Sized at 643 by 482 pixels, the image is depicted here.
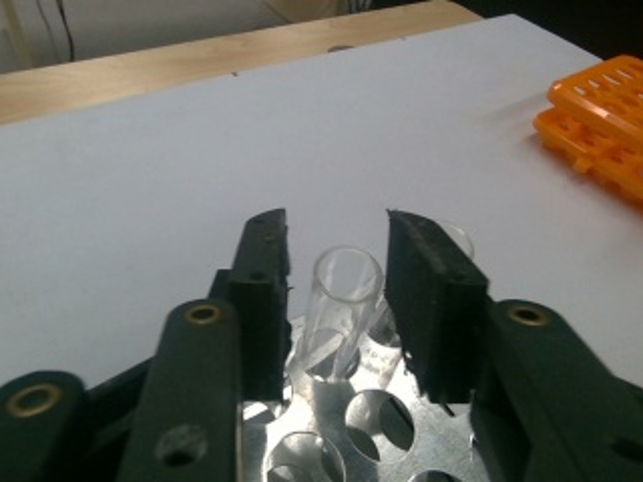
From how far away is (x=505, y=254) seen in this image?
0.897 feet

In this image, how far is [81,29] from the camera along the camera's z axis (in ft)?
5.45

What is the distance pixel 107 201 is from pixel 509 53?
0.43 metres

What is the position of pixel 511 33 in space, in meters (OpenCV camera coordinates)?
(0.217, -0.239, 0.512)

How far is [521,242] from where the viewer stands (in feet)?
0.93

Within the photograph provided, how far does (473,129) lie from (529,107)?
0.08 m

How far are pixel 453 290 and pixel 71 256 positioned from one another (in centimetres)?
20.5

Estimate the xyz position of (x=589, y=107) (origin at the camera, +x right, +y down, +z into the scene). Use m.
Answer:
(0.188, -0.094, 0.318)

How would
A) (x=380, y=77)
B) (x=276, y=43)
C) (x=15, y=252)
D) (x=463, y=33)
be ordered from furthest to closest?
(x=463, y=33), (x=276, y=43), (x=380, y=77), (x=15, y=252)

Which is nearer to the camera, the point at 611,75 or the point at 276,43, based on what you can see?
the point at 611,75

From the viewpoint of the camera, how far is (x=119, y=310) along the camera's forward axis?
0.658 ft

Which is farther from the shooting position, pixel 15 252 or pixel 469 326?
pixel 15 252

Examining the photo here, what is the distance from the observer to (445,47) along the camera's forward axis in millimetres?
459

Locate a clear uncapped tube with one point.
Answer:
(342, 302)

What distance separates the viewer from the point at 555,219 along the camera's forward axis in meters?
0.30

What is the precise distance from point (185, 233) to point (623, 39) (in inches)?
44.27

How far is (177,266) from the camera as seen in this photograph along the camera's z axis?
223 mm

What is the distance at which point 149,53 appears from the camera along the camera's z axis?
15.71 inches
